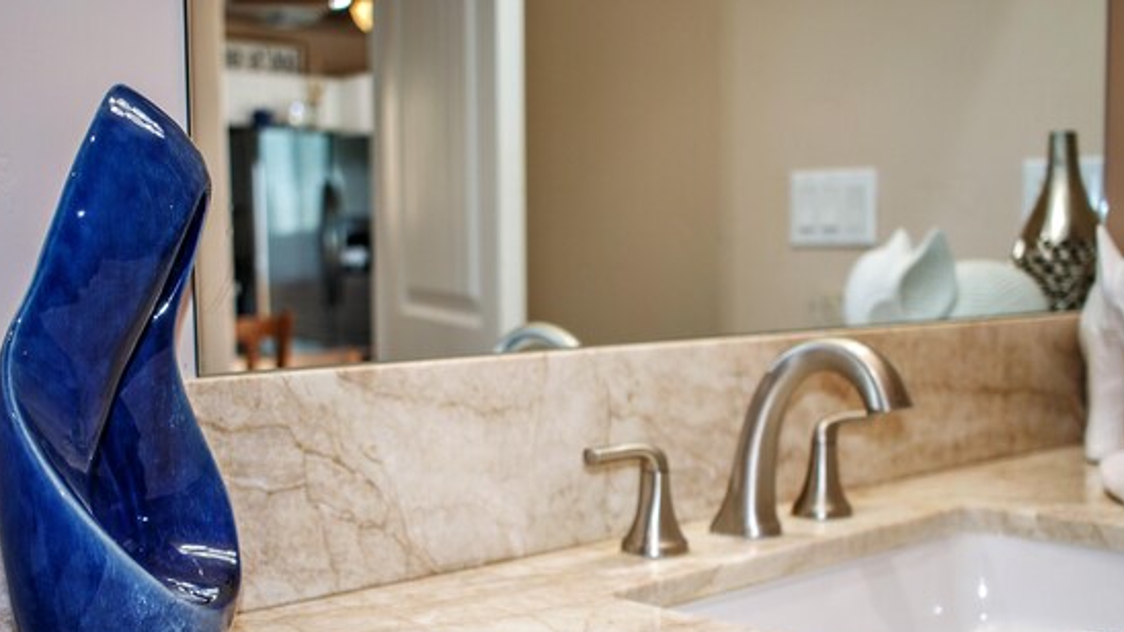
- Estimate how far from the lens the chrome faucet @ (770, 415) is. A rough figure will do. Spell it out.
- One hundred fifty-four centimetres
